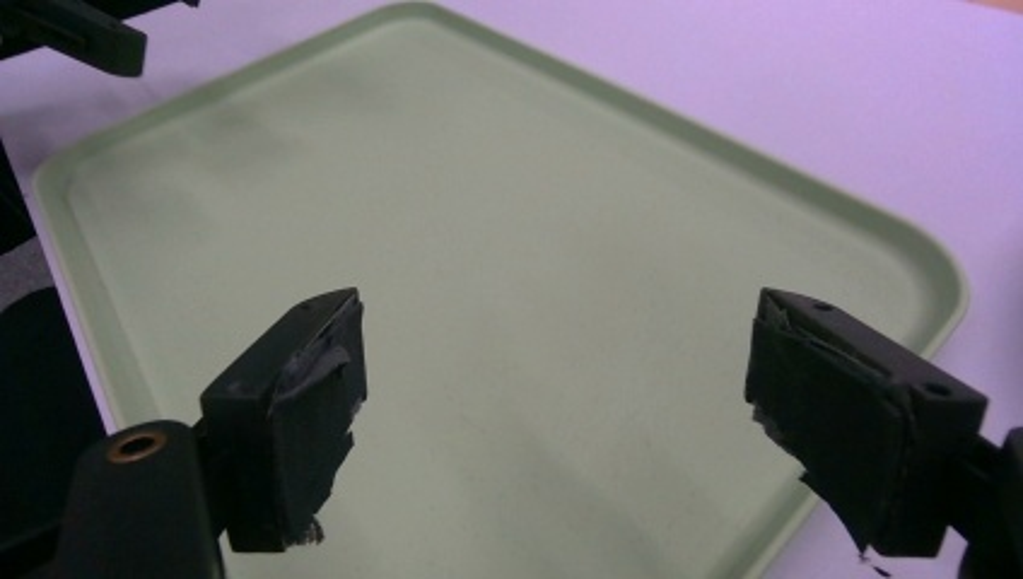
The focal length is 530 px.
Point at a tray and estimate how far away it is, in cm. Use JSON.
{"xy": [483, 218], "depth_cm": 24.9}
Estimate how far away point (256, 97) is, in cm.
33.7
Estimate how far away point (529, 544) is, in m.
0.160
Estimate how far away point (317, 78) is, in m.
0.346
